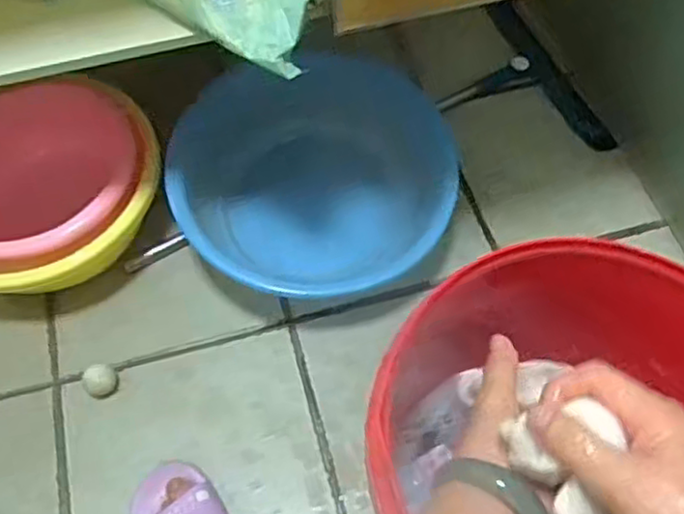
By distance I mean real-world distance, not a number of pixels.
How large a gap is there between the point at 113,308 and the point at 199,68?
34.8 centimetres

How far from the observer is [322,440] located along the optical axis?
2.636 ft

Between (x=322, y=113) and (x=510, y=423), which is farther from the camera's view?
(x=322, y=113)

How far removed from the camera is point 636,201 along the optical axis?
0.959m

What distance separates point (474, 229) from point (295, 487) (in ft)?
1.416

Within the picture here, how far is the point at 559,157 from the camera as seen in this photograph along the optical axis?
0.988 m

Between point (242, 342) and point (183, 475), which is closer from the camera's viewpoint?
point (183, 475)

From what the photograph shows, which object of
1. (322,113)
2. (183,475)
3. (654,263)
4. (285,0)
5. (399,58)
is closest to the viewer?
(654,263)

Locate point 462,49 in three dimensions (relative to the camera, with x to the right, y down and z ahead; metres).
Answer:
(0.209, -0.361, 1.170)

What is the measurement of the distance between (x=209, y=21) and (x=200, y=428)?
1.581 feet

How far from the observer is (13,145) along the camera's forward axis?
882 mm

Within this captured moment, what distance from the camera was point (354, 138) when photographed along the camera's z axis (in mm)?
955

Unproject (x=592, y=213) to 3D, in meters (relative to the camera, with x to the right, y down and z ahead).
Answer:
(0.356, -0.062, 0.953)

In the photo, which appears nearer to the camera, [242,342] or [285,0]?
[285,0]

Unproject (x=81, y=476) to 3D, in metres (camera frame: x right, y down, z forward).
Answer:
(-0.304, 0.256, 0.784)

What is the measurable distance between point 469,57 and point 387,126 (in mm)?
325

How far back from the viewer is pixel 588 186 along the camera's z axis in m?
0.976

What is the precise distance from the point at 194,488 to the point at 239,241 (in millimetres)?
355

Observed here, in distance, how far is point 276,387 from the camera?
2.771ft

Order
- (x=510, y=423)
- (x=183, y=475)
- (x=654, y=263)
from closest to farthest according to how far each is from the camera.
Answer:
(x=510, y=423) → (x=654, y=263) → (x=183, y=475)

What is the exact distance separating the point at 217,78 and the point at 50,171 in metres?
0.256

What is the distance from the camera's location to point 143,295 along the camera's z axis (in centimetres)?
89.8

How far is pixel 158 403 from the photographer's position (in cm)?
83.6
